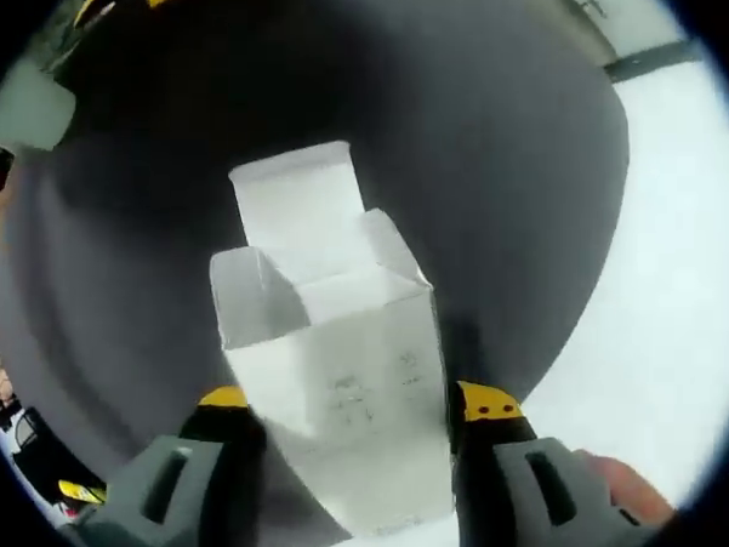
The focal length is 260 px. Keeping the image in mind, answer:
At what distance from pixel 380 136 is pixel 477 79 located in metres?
0.101

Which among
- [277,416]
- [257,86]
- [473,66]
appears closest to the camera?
[277,416]

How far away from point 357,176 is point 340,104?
0.046 meters

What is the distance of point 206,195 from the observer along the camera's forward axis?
0.116 m

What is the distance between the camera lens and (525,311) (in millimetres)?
169

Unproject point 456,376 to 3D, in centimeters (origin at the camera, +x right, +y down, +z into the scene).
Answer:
(6.5, 7.3, 16.2)

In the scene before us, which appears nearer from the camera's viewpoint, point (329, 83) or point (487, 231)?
point (329, 83)

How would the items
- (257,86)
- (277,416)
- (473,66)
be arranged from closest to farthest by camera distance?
1. (277,416)
2. (257,86)
3. (473,66)

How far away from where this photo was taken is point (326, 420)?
0.070 meters

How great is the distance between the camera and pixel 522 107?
14.8 cm

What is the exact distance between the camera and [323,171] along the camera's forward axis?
0.410ft

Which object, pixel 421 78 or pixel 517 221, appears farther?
pixel 517 221

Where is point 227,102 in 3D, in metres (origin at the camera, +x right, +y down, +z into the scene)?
(-0.080, -0.099, 0.109)

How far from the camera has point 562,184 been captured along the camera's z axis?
0.164m

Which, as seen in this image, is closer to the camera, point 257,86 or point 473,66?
point 257,86

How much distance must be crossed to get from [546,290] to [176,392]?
286 millimetres

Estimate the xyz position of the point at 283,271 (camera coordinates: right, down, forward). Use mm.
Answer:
(-42, -1, 127)

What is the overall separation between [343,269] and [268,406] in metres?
0.080

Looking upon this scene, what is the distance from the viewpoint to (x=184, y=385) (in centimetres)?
12.4

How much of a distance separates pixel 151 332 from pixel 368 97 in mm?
196

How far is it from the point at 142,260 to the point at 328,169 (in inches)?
4.86

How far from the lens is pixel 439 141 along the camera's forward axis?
13.8cm

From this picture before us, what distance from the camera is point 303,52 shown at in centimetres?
11.3
